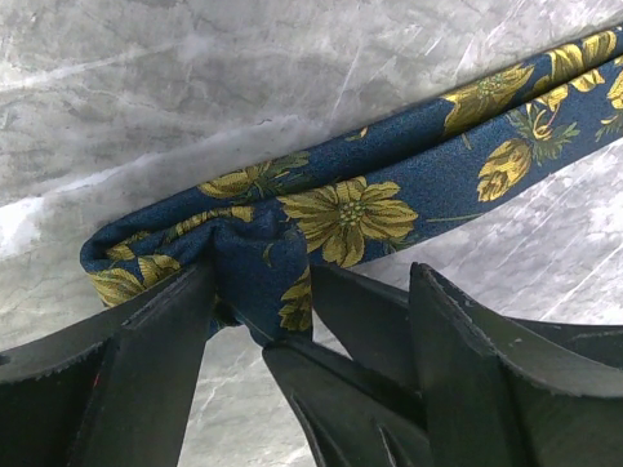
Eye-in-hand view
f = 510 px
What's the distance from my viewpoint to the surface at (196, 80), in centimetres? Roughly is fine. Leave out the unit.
13

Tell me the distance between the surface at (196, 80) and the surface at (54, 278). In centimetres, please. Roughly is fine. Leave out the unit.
7

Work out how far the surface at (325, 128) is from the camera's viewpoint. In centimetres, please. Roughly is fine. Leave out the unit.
16

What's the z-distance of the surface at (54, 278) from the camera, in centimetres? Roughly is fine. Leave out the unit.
15

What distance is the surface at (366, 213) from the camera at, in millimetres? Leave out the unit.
167

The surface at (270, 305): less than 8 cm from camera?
Nope

